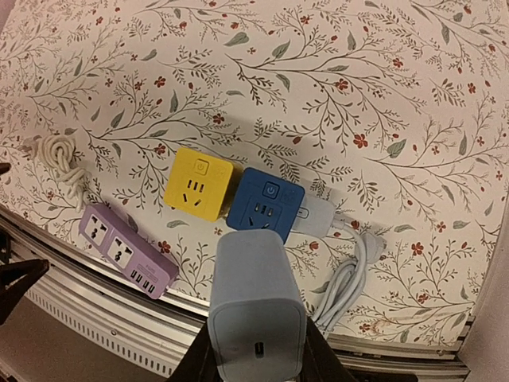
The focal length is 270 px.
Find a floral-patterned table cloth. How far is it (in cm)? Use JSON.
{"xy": [371, 103], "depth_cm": 31.2}
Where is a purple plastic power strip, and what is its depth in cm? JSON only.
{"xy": [137, 259], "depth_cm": 32.4}
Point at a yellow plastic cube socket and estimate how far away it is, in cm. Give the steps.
Location: (203, 181)
Edges: (192, 214), (211, 156)
Span in pixels = sqrt((211 - 192)^2 + (214 - 156)^2) = 61 px
Physical span: about 5.8 cm
Distance from the camera = focal length * physical span / span in pixels = 270 * 5.8 / 61 = 25.7 cm
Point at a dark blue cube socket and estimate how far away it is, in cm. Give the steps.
Location: (267, 200)
Edges: (235, 195), (294, 217)
Span in pixels = sqrt((294 - 235)^2 + (217 - 195)^2) = 63 px
Physical span: about 5.8 cm
Distance from the camera = focal length * physical span / span in pixels = 270 * 5.8 / 63 = 24.9 cm
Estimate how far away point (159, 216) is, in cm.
35.0
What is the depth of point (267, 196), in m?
0.242
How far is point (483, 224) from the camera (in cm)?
29.7
